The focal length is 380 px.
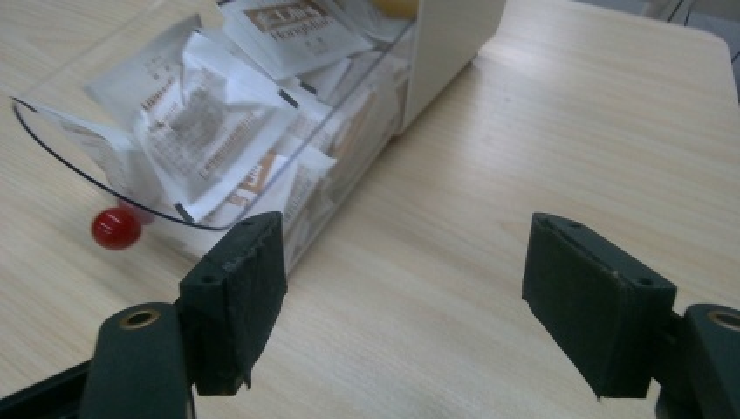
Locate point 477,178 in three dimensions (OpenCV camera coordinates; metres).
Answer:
(0.064, -0.018, 0.225)

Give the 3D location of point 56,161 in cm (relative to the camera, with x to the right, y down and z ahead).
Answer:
(-18.3, -2.8, 22.0)

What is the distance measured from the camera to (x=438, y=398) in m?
0.15

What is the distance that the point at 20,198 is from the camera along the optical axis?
201 mm

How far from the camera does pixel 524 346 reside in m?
0.16

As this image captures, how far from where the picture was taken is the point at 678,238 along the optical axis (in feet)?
0.67

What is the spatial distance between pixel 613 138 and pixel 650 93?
0.08 m

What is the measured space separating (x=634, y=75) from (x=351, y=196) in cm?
27.0

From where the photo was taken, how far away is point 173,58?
0.649ft

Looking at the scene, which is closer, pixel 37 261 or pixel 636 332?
pixel 636 332

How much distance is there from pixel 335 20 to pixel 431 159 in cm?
9.7

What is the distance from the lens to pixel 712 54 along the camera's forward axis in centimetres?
34.1

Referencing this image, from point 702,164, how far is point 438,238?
7.48 inches

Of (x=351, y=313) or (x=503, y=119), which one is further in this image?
(x=503, y=119)

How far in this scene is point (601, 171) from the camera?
234mm

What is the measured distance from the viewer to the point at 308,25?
0.653 ft

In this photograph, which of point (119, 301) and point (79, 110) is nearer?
point (119, 301)

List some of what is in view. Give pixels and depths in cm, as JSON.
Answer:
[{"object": "red knob", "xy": [116, 227], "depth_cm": 15.2}]
